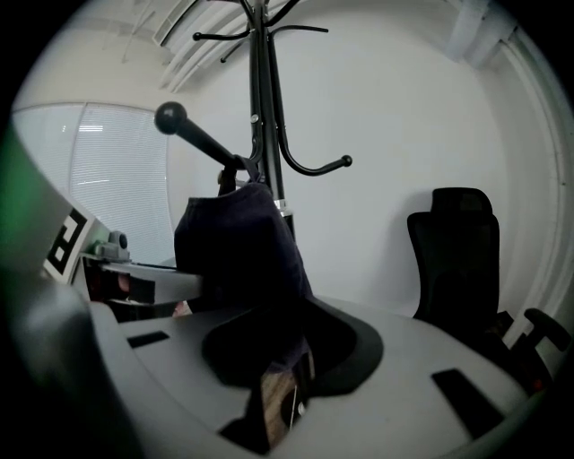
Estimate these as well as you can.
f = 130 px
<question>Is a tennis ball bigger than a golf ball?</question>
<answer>Yes, a tennis ball is bigger than a golf ball.</answer>
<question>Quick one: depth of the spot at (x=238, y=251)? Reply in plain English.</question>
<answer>I'd say 0.103 metres.</answer>
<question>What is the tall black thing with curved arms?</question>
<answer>A coat rack</answer>
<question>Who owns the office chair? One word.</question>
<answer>Unknown</answer>
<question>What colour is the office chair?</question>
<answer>The office chair is black.</answer>
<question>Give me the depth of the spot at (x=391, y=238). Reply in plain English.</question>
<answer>About 0.634 metres.</answer>
